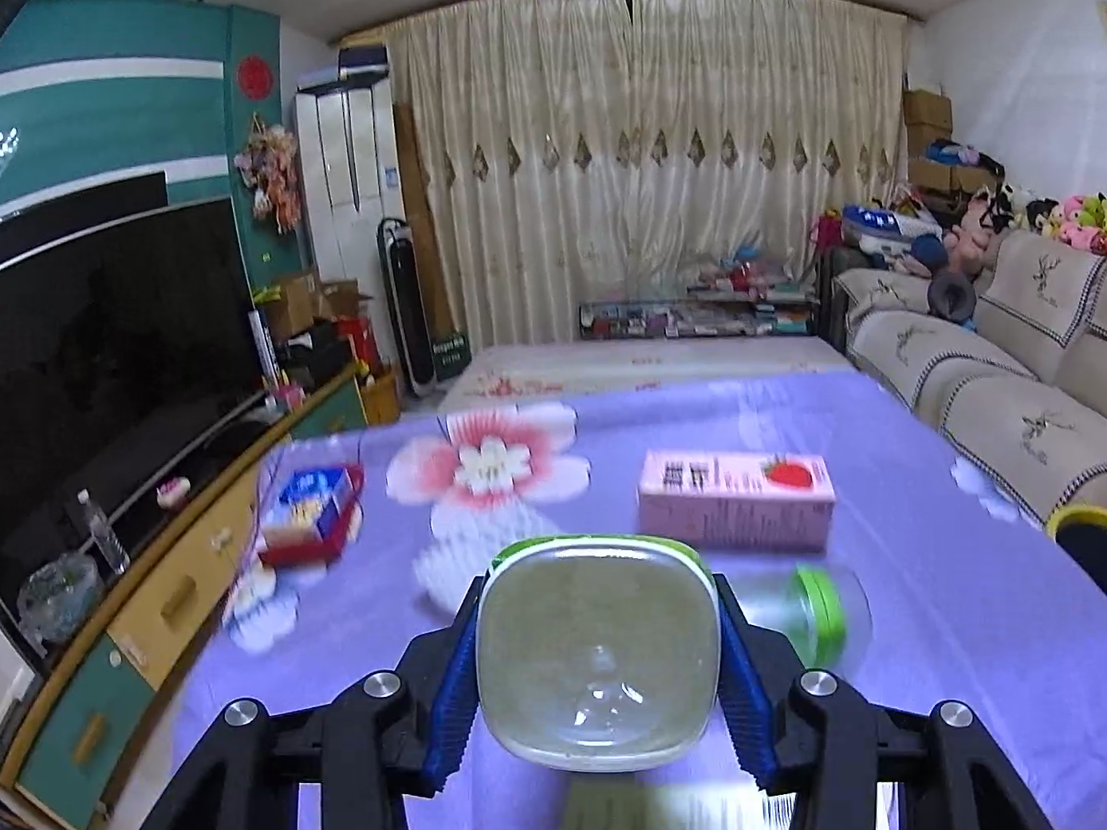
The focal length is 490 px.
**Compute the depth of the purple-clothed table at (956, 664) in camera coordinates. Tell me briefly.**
From where the picture was taken, the purple-clothed table at (956, 664) is about 19.5cm away.

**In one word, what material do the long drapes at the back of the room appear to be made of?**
Fabric

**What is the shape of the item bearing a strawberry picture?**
It is a rectangular box.

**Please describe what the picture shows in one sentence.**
A gripper holds a translucent container with a green rim above a table with a purple floral cover, in a living room with a television, a sofa and closed curtains.

